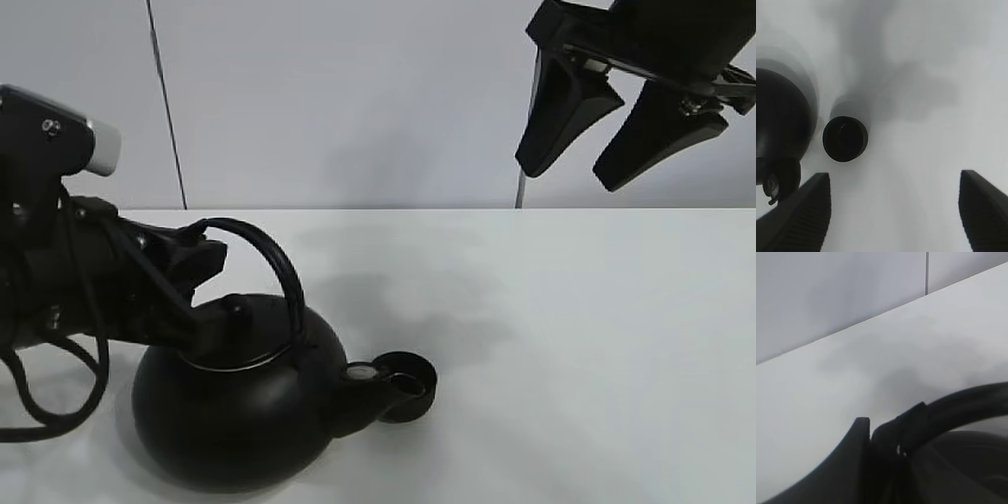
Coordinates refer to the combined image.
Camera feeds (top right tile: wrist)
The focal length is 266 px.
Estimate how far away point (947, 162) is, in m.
0.29
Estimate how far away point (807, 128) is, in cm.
30.7
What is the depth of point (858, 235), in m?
0.32
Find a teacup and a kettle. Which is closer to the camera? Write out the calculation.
Teacup: pixel (845, 139), depth ~ 31.1 cm
Kettle: pixel (762, 125), depth ~ 26.2 cm
Comparison: 26.2 < 31.1
Closer to the camera: kettle
